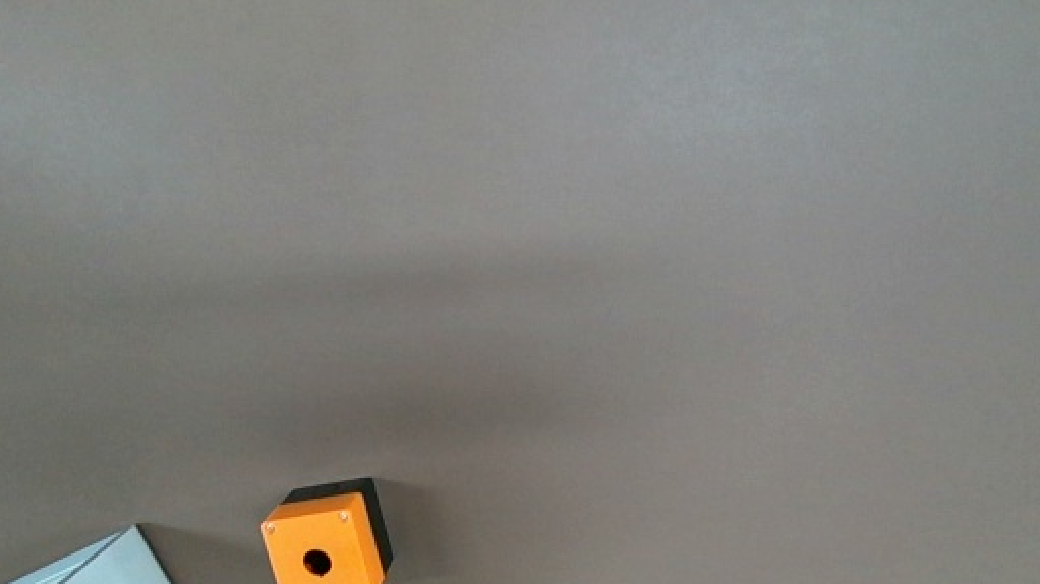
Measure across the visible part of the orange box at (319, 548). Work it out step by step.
Real size ≈ 8.8 cm
Edges: (270, 561), (384, 532)
Size in pixels = sqrt((384 - 270)^2 + (561 - 532)^2) = 118 px
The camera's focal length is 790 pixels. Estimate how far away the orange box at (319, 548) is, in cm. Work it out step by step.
Distance = focal length * real size / size in pixels = 790 * 8.8 / 118 = 58.9 cm
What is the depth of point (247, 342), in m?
0.622
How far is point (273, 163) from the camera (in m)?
0.589
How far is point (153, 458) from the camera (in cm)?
64.9
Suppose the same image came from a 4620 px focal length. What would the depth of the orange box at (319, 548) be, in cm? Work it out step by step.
Distance = focal length * real size / size in pixels = 4620 * 8.8 / 118 = 344.5 cm
